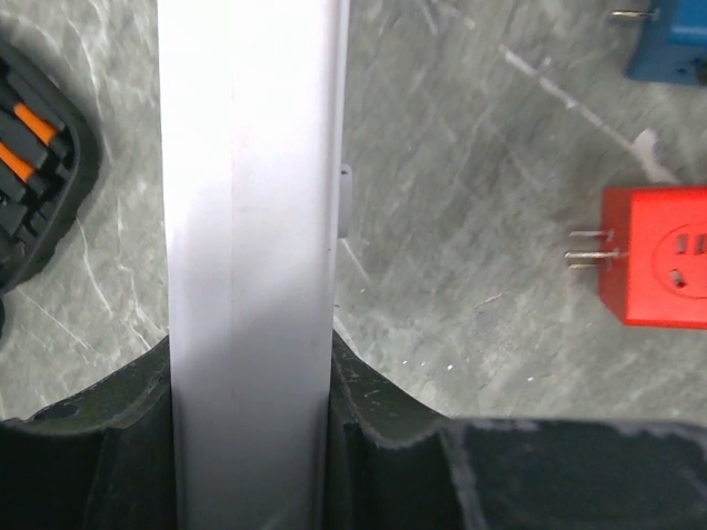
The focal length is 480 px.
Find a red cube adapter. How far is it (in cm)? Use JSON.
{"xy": [674, 258], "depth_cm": 19.5}
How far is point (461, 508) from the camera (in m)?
0.034
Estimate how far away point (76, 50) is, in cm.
31.4
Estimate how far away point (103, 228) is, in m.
0.328
